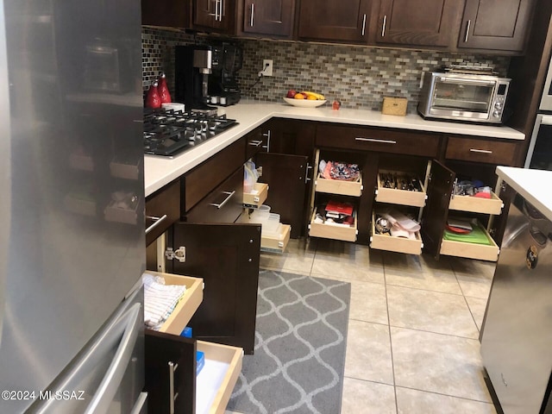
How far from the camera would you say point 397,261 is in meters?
2.76

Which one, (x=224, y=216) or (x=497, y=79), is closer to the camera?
(x=224, y=216)

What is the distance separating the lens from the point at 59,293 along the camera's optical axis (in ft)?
1.96

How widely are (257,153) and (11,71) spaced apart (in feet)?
6.59

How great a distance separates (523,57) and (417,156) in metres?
0.87

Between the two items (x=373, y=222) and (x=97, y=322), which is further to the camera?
(x=373, y=222)

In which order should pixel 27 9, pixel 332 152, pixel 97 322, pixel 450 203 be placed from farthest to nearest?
pixel 332 152
pixel 450 203
pixel 97 322
pixel 27 9

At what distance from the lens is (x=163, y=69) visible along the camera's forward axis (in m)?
2.56

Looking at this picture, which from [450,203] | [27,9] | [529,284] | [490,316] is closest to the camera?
[27,9]

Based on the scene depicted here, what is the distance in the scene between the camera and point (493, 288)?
169 cm

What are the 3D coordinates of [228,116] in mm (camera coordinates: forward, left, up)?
(2408, 254, 488)

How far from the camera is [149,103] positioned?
2246mm

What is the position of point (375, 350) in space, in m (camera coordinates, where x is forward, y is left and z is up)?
(1.86, -0.42, -0.60)

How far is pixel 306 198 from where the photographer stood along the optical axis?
2842 mm

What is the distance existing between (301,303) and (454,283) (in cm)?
95

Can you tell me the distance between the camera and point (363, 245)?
2953 millimetres

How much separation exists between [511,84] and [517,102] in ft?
0.71

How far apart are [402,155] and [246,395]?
1701mm

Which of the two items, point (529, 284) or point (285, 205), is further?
point (285, 205)

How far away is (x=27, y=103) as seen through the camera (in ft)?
1.64

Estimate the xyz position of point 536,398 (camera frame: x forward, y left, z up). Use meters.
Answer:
(1.25, -0.73, -0.54)

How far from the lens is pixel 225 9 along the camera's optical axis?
8.05 feet

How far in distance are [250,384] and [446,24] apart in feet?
7.47
